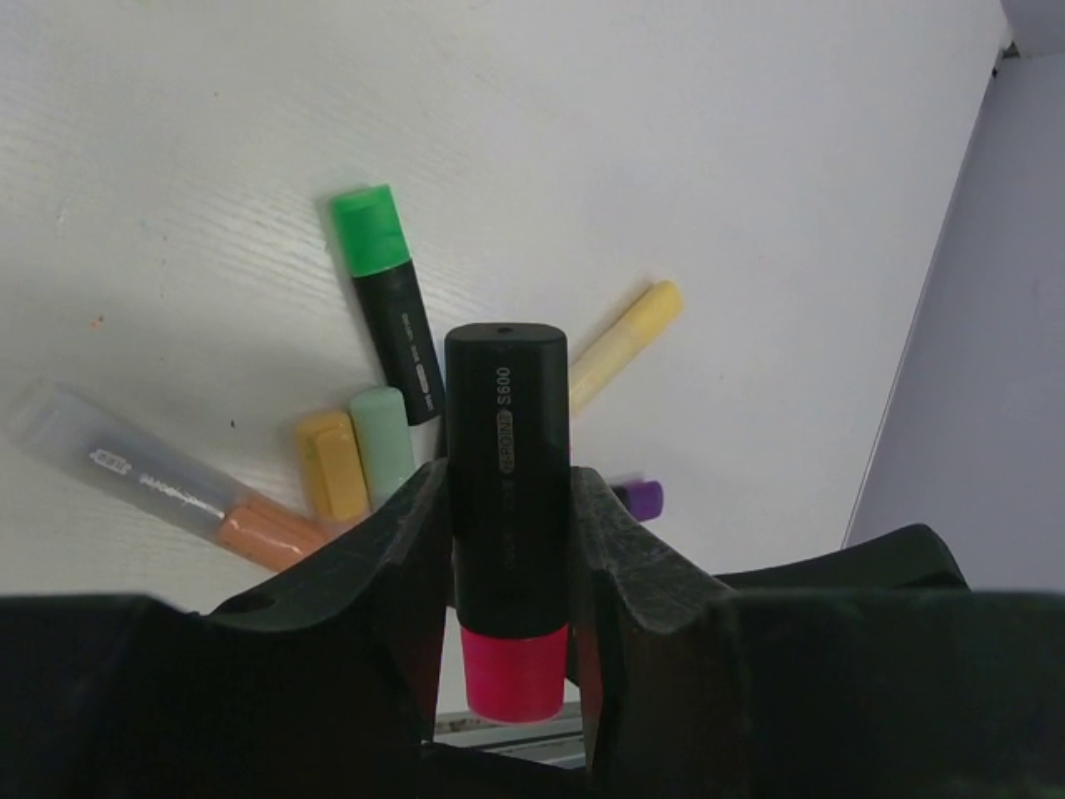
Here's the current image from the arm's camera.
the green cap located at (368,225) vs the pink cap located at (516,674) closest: pink cap
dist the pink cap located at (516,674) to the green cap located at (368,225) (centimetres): 18.4
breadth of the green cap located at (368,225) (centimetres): 2.5
